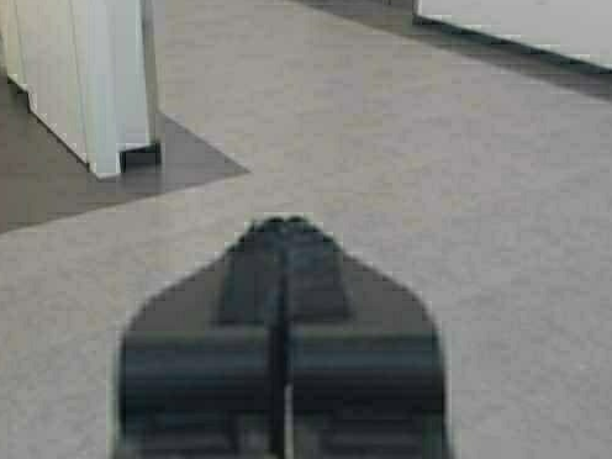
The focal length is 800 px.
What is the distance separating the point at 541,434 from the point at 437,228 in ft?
3.356

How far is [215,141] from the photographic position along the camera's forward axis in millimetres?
3434

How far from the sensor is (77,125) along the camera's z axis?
10.447ft

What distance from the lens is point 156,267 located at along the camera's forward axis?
2.482 metres

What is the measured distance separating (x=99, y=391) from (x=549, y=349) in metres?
1.153

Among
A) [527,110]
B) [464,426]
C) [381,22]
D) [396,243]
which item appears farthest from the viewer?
[381,22]

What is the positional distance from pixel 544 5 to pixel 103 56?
2805 millimetres

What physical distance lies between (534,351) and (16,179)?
6.548 feet

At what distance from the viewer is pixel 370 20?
555.5 cm

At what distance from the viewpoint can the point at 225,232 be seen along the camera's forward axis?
8.752 ft

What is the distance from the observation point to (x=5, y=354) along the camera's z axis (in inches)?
82.00

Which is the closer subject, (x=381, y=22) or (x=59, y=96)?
(x=59, y=96)

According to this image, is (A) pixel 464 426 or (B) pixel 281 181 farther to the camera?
(B) pixel 281 181

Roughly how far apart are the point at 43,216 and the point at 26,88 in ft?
3.949

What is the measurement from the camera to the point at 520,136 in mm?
3548

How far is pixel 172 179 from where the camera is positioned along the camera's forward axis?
120.65 inches

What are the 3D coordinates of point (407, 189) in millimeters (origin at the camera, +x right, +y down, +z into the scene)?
(380, -151, 3020)

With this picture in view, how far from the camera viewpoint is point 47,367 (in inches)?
80.25

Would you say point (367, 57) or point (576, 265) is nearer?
point (576, 265)

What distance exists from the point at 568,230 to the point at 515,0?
98.05 inches

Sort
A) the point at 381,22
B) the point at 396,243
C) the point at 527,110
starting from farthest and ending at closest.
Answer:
the point at 381,22 → the point at 527,110 → the point at 396,243

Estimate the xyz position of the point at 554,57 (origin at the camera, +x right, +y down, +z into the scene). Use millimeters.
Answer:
(1452, -1008, 4646)

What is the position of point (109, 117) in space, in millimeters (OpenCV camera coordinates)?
(-740, -420, 3015)
